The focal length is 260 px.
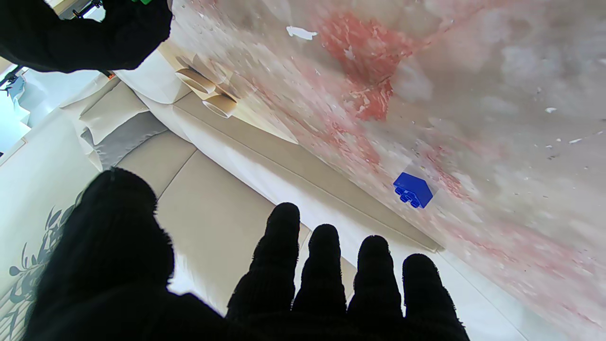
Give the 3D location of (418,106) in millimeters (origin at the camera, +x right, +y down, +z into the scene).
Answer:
(80, -48, 185)

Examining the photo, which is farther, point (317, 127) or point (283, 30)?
point (317, 127)

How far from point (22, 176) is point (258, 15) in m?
0.948

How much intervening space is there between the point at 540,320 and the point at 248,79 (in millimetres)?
560

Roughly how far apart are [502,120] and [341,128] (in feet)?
0.620

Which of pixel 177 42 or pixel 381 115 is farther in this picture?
pixel 177 42

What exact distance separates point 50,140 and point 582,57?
1.140 m

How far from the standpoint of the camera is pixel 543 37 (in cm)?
9.9

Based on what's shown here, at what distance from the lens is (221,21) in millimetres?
312

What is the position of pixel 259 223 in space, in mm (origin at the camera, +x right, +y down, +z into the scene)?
(-96, 101, 531)

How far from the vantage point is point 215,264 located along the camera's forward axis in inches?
20.09

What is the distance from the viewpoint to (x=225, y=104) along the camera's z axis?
663 mm

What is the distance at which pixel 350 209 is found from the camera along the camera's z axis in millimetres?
484

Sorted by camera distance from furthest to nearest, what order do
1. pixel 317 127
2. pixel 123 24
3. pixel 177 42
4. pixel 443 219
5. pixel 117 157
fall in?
1. pixel 117 157
2. pixel 177 42
3. pixel 317 127
4. pixel 443 219
5. pixel 123 24

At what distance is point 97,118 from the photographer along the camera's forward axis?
0.788m

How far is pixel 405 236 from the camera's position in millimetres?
446

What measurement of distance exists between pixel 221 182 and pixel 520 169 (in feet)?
1.760

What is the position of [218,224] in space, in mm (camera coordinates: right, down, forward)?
(-185, 105, 544)

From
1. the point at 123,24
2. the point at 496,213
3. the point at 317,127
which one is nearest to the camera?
the point at 123,24

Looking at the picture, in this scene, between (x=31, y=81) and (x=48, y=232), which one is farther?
(x=31, y=81)

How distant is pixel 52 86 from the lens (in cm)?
194.9

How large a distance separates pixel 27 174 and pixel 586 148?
3.740ft

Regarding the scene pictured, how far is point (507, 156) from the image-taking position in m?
0.162
